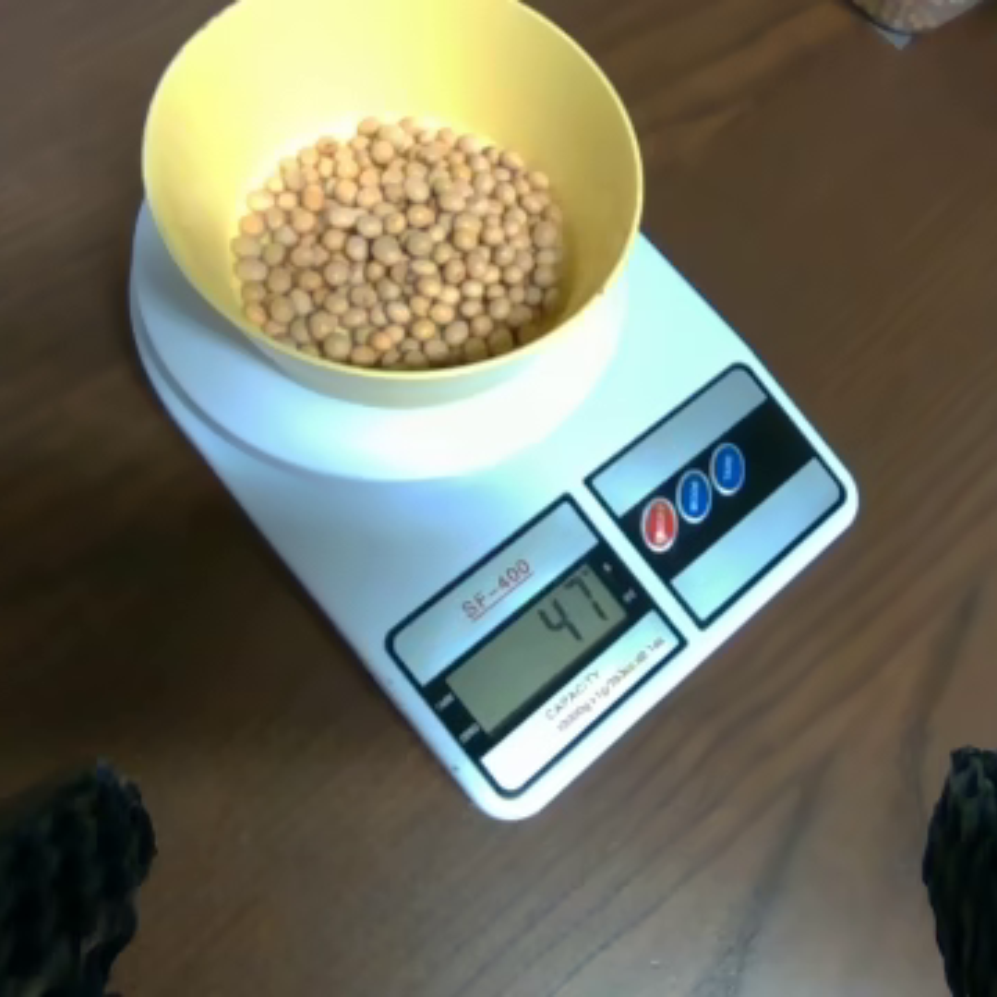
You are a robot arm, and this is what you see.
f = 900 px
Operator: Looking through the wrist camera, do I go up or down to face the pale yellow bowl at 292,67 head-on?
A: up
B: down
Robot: A: up
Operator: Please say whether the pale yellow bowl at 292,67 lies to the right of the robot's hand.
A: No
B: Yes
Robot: A: No
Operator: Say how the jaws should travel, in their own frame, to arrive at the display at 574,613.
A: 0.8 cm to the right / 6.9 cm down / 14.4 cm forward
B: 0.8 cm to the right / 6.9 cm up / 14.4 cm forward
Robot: A: 0.8 cm to the right / 6.9 cm down / 14.4 cm forward
